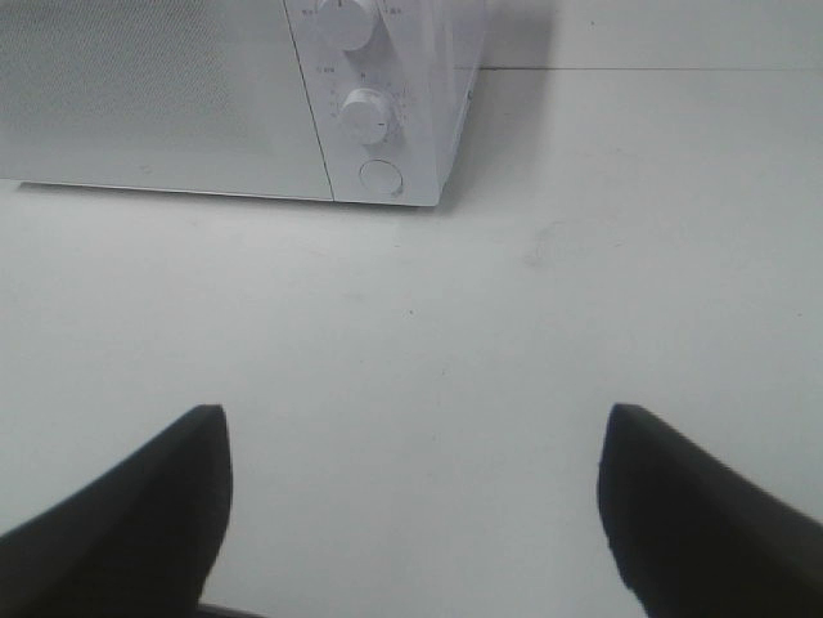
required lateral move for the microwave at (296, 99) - left
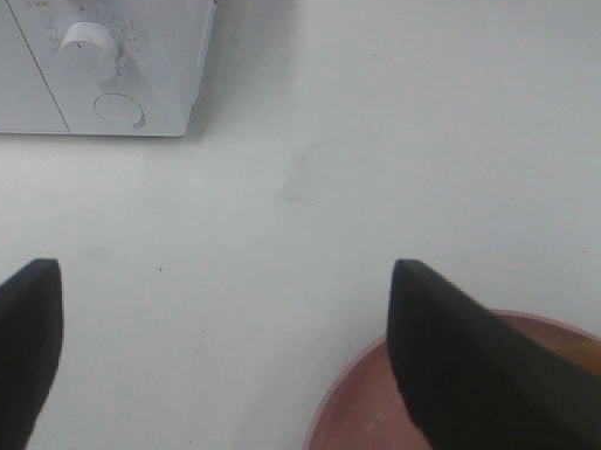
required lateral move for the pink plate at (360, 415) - right
